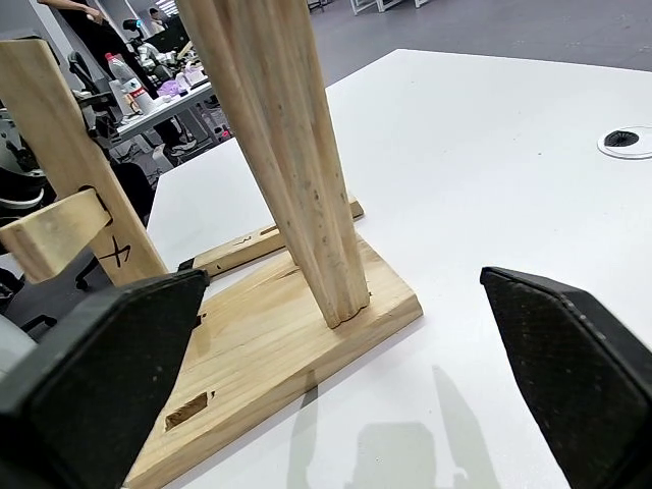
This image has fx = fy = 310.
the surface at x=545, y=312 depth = 6.9 cm
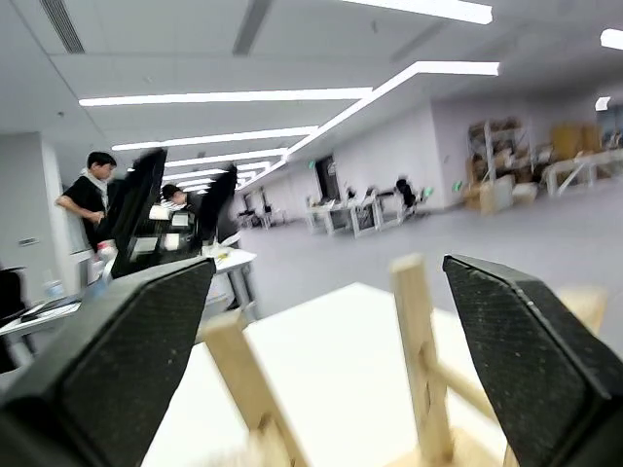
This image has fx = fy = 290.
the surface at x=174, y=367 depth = 7.6 cm
